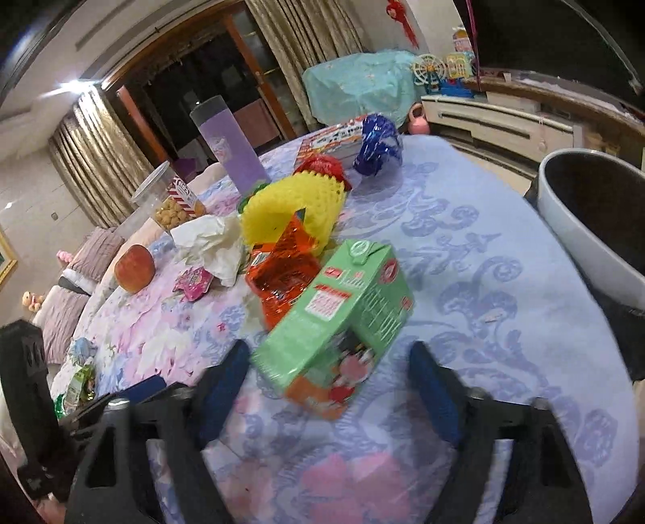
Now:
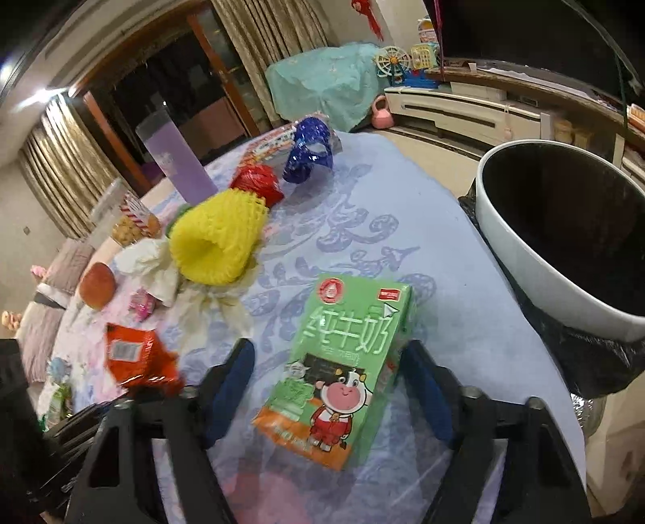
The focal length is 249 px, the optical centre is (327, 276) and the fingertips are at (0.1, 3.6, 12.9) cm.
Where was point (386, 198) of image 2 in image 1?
[462, 191]
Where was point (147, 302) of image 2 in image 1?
[202, 281]
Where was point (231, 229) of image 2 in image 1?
[318, 206]
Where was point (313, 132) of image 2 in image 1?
[382, 127]
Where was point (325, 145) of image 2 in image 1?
[395, 140]
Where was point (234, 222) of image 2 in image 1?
[320, 199]
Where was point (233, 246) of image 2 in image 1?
[321, 222]
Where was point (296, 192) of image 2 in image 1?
[363, 184]
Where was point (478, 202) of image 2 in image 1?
[543, 200]
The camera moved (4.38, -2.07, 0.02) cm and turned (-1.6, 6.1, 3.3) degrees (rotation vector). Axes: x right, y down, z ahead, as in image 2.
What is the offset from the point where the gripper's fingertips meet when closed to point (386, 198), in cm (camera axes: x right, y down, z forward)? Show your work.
In image 1: (462, 191)
Lens distortion: too large to triangulate
Estimated depth ~ 19.2 cm
Right of the camera ~ 4.8 cm
Down from the camera ~ -6.4 cm
From the fingertips = (right, down, depth) - fingertips = (4.8, -6.4, 19.2) - (0.1, 3.6, 12.9) = (4.7, -10.0, 6.3) cm
Between the fingers? no
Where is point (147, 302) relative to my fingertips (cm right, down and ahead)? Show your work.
In image 1: (202, 281)
Lens distortion: too large to triangulate
Estimated depth ~ 21.8 cm
Right of the camera ~ -19.8 cm
Down from the camera ~ 2.9 cm
From the fingertips = (right, down, depth) - fingertips = (-19.8, 2.9, 21.8) - (0.1, 3.6, 12.9) = (-19.9, -0.7, 8.9) cm
Between the fingers? no
